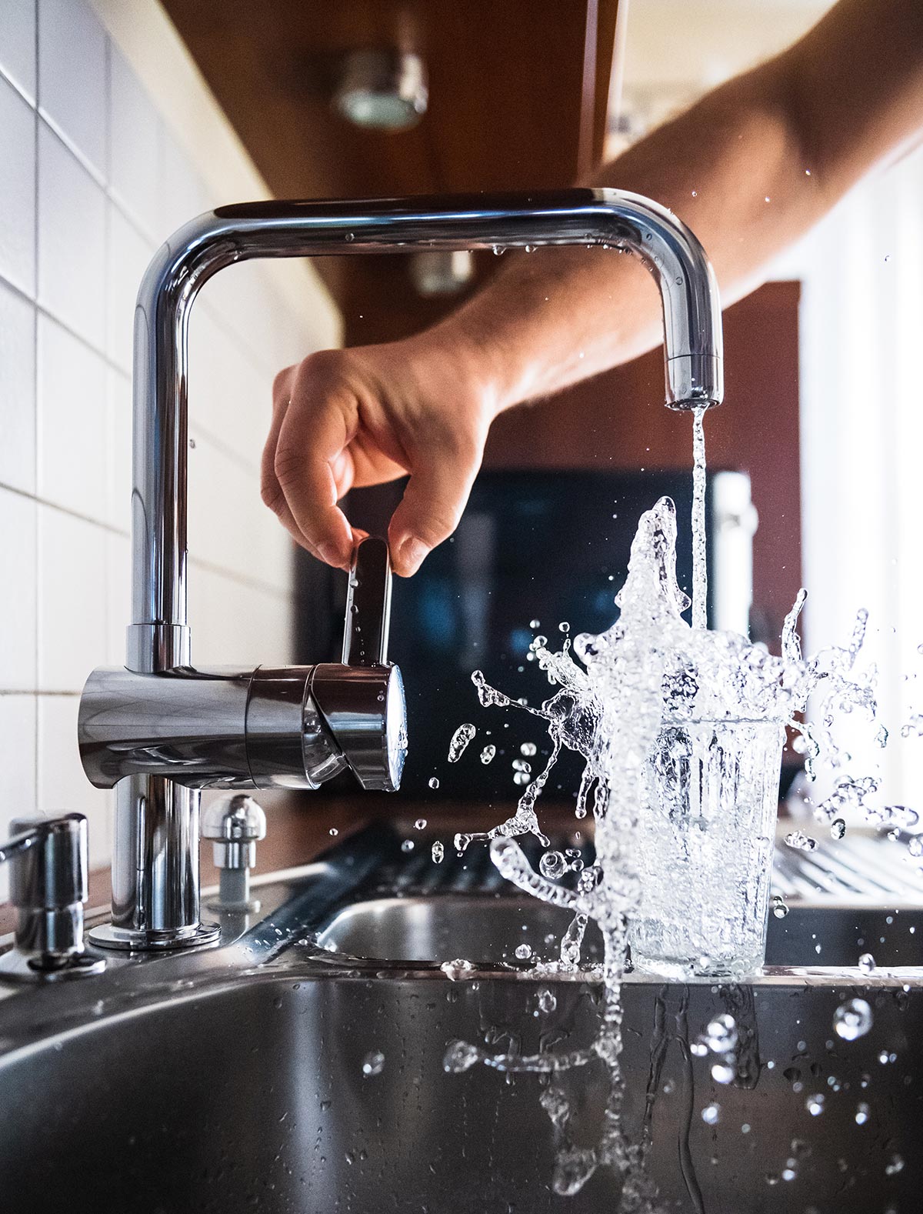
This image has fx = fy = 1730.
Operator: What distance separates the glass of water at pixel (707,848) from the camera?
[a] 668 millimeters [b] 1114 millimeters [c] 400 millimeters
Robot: a
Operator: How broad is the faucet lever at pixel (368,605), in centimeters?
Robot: 1.7 centimeters
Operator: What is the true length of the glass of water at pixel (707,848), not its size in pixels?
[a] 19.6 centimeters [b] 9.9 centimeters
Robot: b
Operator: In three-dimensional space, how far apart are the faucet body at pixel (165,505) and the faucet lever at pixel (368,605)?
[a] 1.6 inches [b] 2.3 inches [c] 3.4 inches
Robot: c
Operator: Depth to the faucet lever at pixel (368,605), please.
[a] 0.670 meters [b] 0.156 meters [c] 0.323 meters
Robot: a
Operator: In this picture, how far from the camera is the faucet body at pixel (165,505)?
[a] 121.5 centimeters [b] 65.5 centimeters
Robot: b
